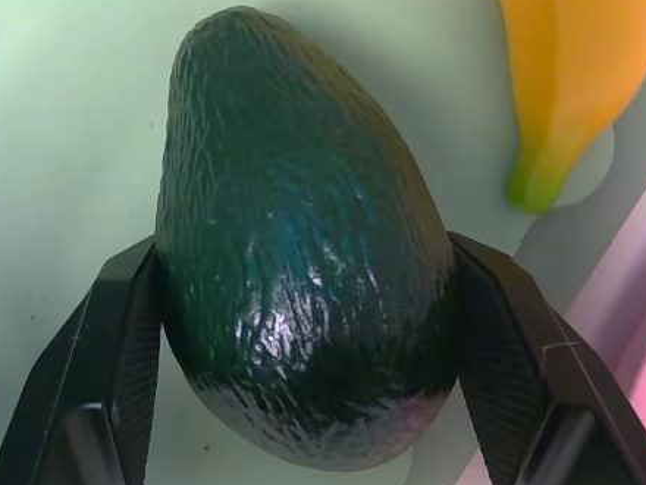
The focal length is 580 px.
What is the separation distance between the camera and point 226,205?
96mm

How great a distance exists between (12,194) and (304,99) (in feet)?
0.26

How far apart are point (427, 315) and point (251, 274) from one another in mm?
30

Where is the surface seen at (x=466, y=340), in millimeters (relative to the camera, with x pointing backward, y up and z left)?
(-112, -18, -26)

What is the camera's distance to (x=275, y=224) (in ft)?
0.30

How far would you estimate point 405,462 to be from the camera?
0.16 m

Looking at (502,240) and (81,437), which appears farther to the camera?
(502,240)

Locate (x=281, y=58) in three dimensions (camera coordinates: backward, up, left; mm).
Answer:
(-109, 35, 8)

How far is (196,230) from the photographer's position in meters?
0.10

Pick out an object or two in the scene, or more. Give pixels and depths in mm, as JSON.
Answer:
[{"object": "dark green avocado", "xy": [303, 293], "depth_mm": 91}]

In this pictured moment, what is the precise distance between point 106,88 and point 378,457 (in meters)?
0.10

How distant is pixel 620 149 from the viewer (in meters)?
0.16

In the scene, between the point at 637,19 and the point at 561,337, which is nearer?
the point at 561,337

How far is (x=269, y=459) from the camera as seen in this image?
0.15m

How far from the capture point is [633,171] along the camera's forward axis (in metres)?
0.17

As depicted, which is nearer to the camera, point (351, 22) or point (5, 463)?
point (5, 463)

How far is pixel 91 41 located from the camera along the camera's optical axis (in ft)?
0.45

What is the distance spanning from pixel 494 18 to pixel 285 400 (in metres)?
0.12
